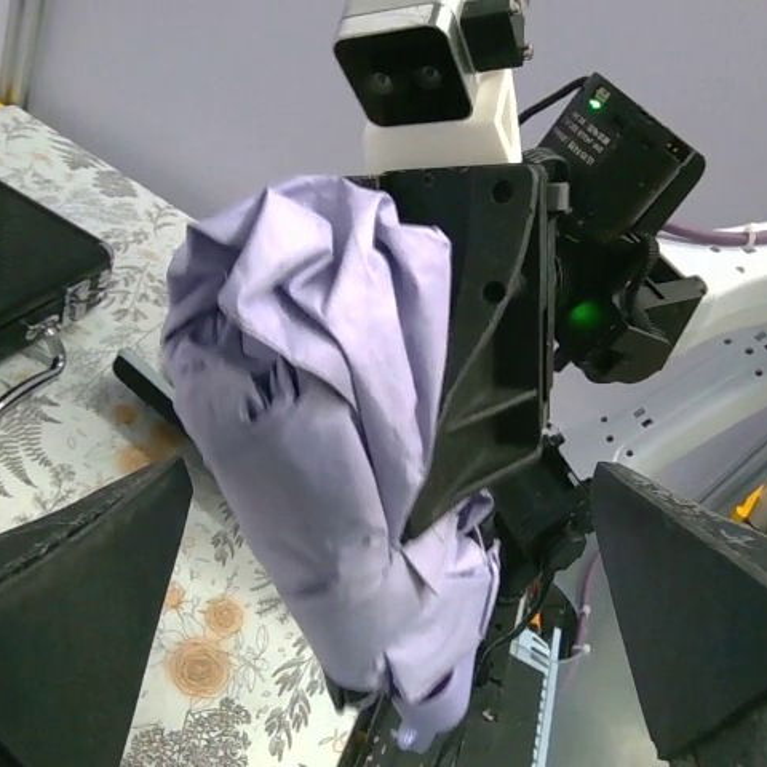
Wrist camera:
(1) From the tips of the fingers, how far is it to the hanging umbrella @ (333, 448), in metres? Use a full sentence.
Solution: The hanging umbrella @ (333, 448) is located 0.014 metres from the end effector's fingertips.
